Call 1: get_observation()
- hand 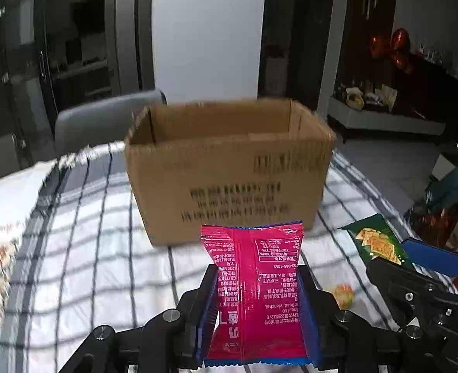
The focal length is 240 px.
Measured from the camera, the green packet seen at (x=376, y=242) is 13.6 centimeters away.
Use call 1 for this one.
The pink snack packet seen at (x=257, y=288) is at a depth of 10.2 centimeters.
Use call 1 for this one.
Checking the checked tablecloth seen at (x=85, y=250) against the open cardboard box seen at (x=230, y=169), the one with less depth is the open cardboard box.
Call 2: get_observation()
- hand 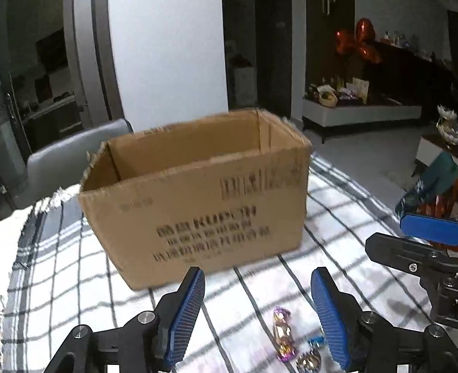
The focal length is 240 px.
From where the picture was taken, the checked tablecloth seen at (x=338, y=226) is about 32.8 centimeters away.
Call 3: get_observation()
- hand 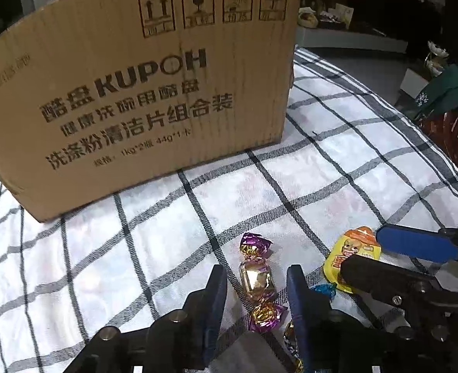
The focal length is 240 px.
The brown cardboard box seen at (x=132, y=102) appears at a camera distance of 12.8 centimeters.
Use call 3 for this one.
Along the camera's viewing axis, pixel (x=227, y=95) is 14.9 centimeters out.
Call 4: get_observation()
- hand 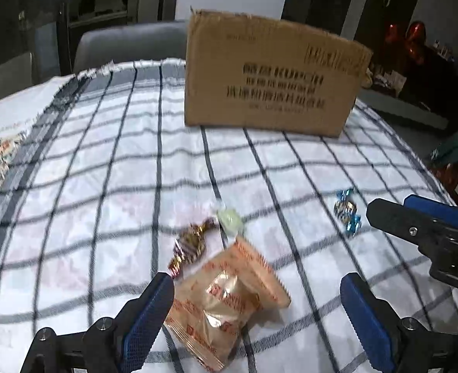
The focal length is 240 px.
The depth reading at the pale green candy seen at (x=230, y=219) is 20.2 centimeters.
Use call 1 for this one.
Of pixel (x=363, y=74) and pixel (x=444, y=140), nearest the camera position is pixel (x=363, y=74).
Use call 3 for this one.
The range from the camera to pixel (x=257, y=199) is 17.2 centimeters.
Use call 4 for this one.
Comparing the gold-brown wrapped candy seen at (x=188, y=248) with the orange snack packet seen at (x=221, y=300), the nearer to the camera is the orange snack packet.
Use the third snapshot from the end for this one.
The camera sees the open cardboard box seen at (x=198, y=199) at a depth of 21.8 centimeters.
